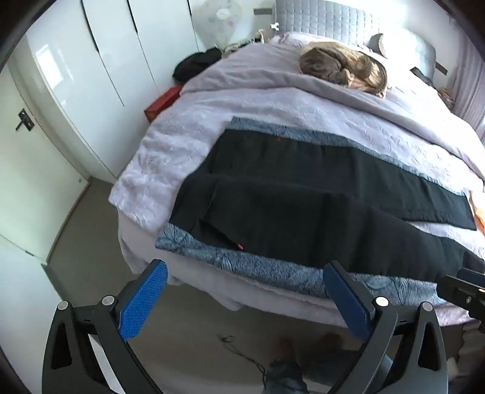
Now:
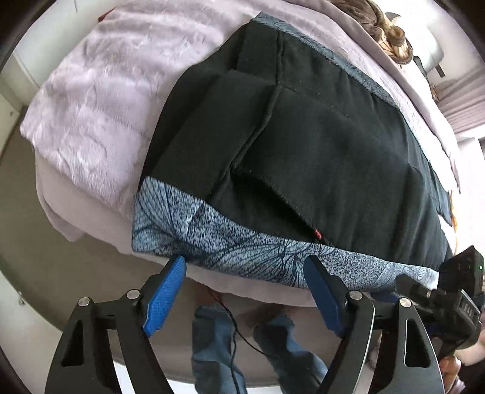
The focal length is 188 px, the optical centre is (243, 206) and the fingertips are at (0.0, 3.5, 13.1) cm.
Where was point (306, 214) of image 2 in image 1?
[232, 237]
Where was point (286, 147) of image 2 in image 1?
[222, 207]
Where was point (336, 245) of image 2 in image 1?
[254, 253]
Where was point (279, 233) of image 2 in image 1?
[218, 245]
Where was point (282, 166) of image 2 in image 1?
[220, 216]
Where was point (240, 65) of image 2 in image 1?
[213, 168]
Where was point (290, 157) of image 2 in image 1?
[224, 211]
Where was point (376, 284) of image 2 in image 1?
[291, 281]
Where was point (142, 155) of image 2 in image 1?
[168, 216]
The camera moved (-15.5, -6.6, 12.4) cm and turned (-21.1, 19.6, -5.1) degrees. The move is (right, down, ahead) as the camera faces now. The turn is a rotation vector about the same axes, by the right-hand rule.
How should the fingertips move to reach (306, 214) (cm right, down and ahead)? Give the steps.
Match in image 1: (232, 237)
Lens distortion: small
With the camera's turn undone = (232, 237) rotated by (21.1, -19.6, 5.1) degrees = (162, 162)
Disparity in x = 162 - 306 = -144 px
Pixels from centre = 162 - 243 = -81 px
Depth = (focal length · move right - pixels from centre · move ahead) / disparity = (188 · (-15.5) - (-81) · 12.4) / (-144) = (-2914 - (-1004.4)) / (-144) = -1909.6 / (-144) = 13.3 cm
Right of the camera ≈ 4.7 cm
Down from the camera ≈ 0.6 cm
From the fingertips = (right, down, depth) - fingertips = (4.7, 0.6, 13.3) - (0.0, 3.5, 13.1) = (4.7, -2.9, 0.2) cm
Is that point where the fingertips would close? no
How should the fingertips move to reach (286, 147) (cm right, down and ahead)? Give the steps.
Match in image 1: (222, 207)
Lens distortion: small
With the camera's turn undone = (222, 207) rotated by (21.1, -19.6, 5.1) degrees = (150, 124)
Disparity in x = 150 - 286 = -136 px
Pixels from centre = 150 - 243 = -93 px
Depth = (focal length · move right - pixels from centre · move ahead) / disparity = (188 · (-15.5) - (-93) · 12.4) / (-136) = (-2914 - (-1153.2)) / (-136) = -1760.8 / (-136) = 12.9 cm
Right of the camera ≈ 3.2 cm
Down from the camera ≈ -4.3 cm
From the fingertips = (right, down, depth) - fingertips = (3.2, -4.3, 12.9) - (0.0, 3.5, 13.1) = (3.2, -7.8, -0.2) cm
Is that point where the fingertips would close? no
